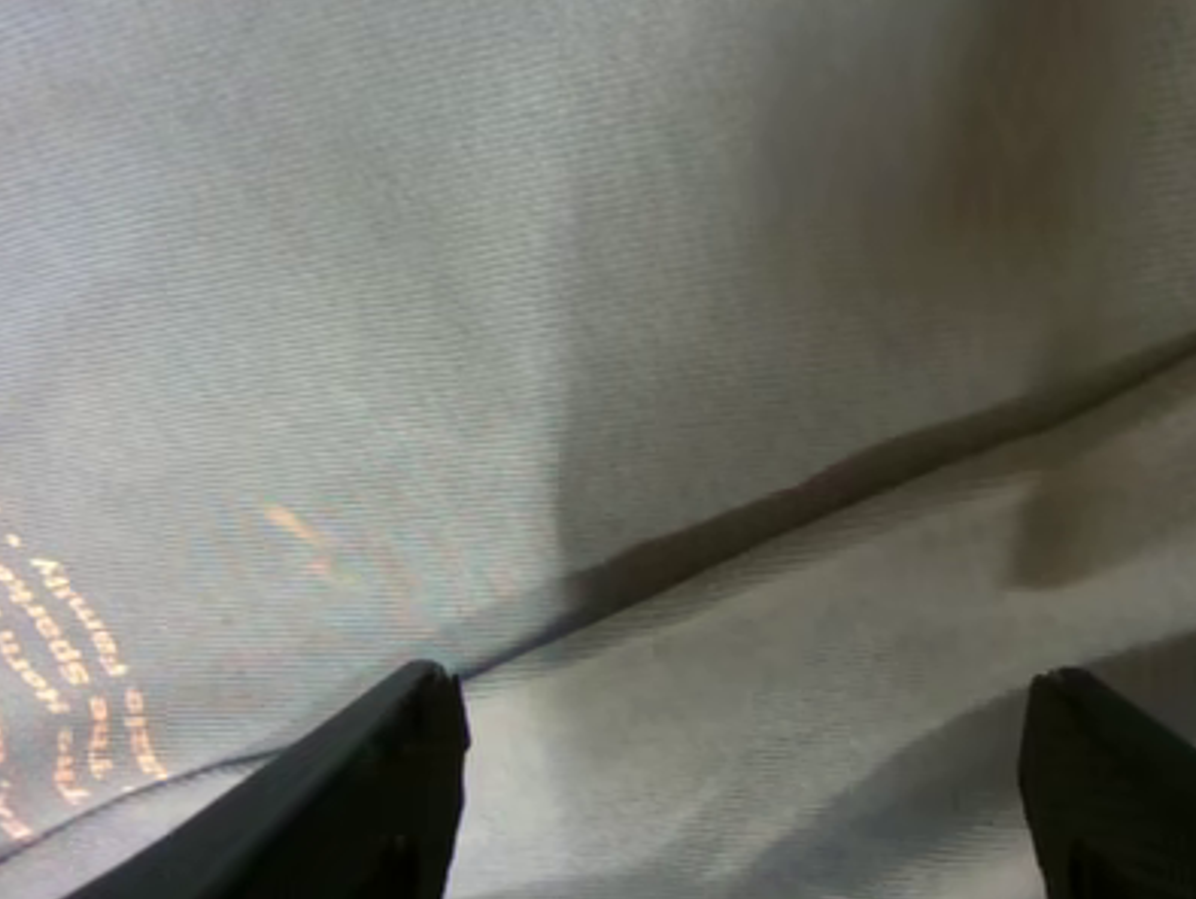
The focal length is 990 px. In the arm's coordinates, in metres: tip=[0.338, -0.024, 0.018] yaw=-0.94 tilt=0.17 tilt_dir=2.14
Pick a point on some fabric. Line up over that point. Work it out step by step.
Fabric: at (687, 177)
Where the gripper would land: (778, 554)
Error right in the picture ≈ -0.011 m
Error up in the picture ≈ 0.045 m
Picture right, in the arm's axes = (cos(yaw), sin(yaw)) = (cos(-0.94), sin(-0.94)) = (0.590, -0.808)
Picture up, in the arm's axes = (-sin(yaw), cos(yaw)) = (0.808, 0.590)
Move = error right × picture right + error up × picture up = -0.011 × (0.590, -0.808) + 0.045 × (0.808, 0.590) = (0.030, 0.035) m
New position = tip + move = (0.338, -0.024) + (0.030, 0.035) = (0.368, 0.011) m
Length of the move = √(0.030² + 0.035²) = 0.046 m
Lined up to begin with (within 0.02 m)? 0.046 ≥ 0.02, so no
